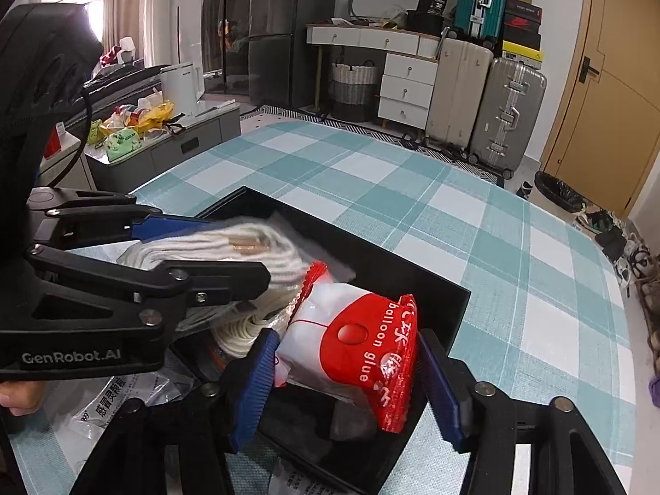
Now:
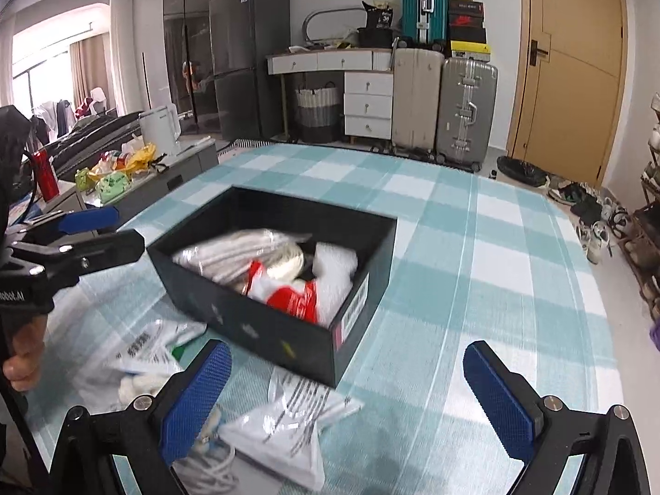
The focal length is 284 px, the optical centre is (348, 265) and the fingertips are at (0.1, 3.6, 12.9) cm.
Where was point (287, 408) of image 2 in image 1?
out of view
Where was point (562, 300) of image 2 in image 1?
[602, 380]
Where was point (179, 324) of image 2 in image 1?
[158, 379]
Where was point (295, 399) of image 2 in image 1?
out of view
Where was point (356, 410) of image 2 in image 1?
out of view
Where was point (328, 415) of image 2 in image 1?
out of view
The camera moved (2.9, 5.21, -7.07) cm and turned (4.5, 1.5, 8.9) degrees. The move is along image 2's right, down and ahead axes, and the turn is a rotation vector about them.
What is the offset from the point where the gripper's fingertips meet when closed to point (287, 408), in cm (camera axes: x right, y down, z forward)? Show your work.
Same point in image 1: out of view, so can't triangulate
Depth ~ 16.6 cm
Right of the camera ~ -4.0 cm
Down from the camera ~ 9.4 cm
Offset = (right, down, depth) - fingertips = (-4.0, 9.4, 16.6) - (0.1, 3.6, 12.9) = (-4.1, 5.8, 3.7) cm
If I closed now, would that point be between the fingertips? no
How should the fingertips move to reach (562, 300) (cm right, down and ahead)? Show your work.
Same point in image 1: (602, 380)
Lens distortion: too large to triangulate
Depth ~ 24.7 cm
Right of the camera ~ 23.8 cm
Down from the camera ~ 3.9 cm
Offset = (right, down, depth) - fingertips = (23.8, 3.9, 24.7) - (0.1, 3.6, 12.9) = (23.7, 0.3, 11.8) cm
If I closed now, would that point be between the fingertips? no
